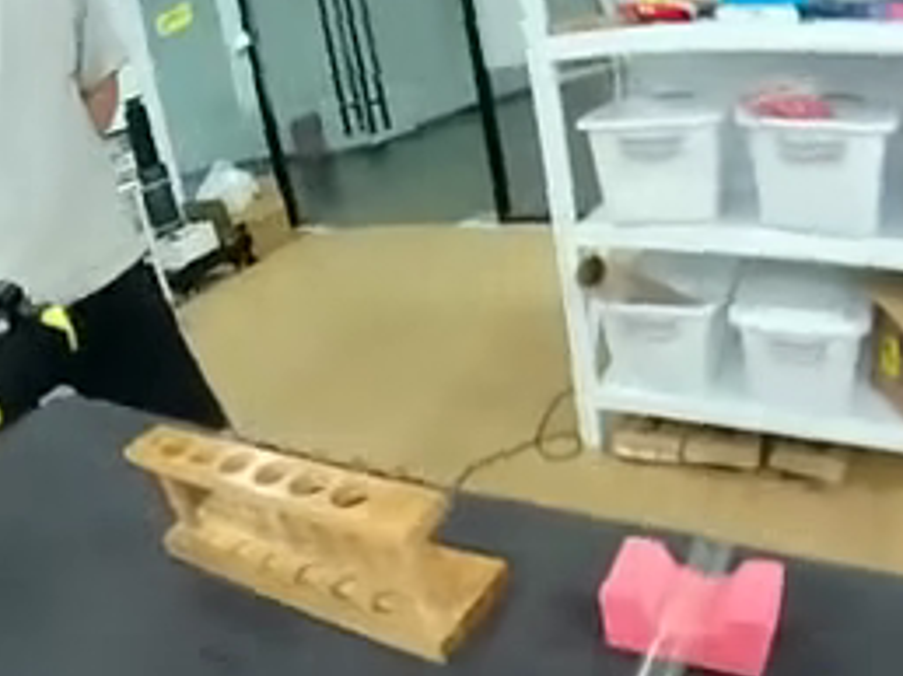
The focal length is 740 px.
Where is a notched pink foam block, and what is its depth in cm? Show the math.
Pixel: (726, 614)
Edge pixels: (604, 588), (775, 623)
Span in pixels = √((775 − 604)² + (623 − 588)²) = 175 px
Physical span ≈ 8.1 cm
Distance from the camera = focal length × physical span / span in pixels = 740 × 8.1 / 175 = 34.3 cm
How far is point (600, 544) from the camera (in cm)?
42.8
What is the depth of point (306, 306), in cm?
310.4
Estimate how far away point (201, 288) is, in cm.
365.4
